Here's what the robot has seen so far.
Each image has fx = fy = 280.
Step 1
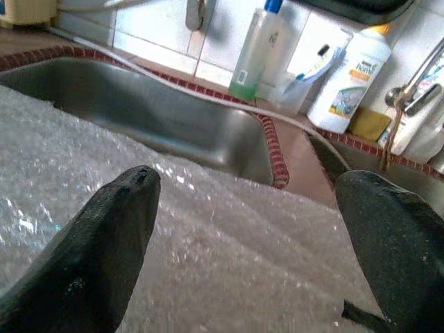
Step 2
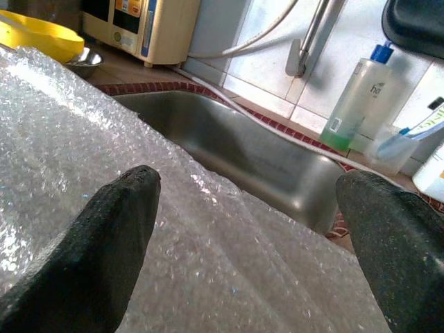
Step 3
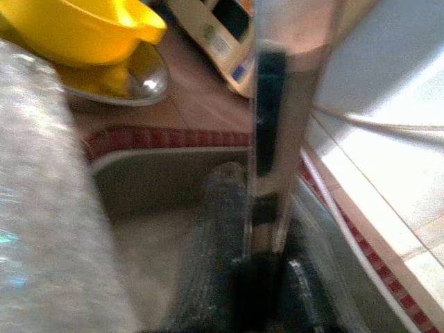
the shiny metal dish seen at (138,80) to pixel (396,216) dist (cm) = 38
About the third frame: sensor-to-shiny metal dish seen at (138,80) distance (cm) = 24
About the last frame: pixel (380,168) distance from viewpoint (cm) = 40
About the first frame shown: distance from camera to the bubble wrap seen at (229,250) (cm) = 18
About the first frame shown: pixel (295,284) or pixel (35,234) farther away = pixel (295,284)
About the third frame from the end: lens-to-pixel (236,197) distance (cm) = 24
